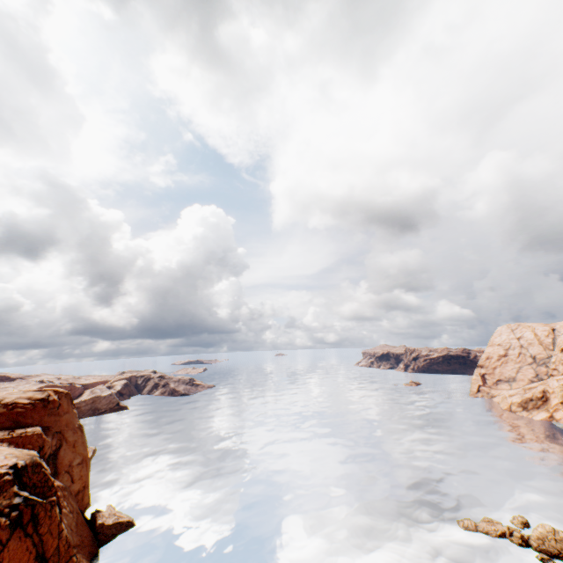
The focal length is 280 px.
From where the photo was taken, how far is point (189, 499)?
47.8 metres

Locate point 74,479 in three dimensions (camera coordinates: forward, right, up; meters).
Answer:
(43.72, -32.17, -30.81)

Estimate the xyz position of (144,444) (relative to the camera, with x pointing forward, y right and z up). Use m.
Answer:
(73.94, -35.93, -42.86)

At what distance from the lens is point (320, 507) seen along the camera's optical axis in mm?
44156

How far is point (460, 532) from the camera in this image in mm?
37375

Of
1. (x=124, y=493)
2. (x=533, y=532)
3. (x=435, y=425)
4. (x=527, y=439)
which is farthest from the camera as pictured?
(x=435, y=425)

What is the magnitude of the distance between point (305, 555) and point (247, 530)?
30.0ft

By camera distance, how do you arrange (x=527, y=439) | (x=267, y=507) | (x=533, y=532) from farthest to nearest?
(x=527, y=439) > (x=267, y=507) > (x=533, y=532)

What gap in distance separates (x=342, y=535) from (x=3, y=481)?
38926 mm

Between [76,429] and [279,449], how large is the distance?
42.2 m

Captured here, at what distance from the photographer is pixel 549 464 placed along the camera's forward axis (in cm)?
5438

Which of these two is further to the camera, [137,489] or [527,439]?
[527,439]

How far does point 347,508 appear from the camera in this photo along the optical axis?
4341cm

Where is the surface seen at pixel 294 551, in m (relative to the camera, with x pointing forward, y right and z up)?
(35.41, 1.60, -33.91)

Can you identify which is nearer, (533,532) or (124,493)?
(533,532)

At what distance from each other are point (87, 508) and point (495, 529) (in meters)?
60.7

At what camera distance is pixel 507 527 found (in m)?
37.0

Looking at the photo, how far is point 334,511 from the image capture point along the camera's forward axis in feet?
141

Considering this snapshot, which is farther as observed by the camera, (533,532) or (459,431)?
(459,431)

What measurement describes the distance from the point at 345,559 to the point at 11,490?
36034mm

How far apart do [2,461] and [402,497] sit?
5330 cm

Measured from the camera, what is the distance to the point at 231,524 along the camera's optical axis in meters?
40.8

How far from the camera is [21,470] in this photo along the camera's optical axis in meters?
27.4
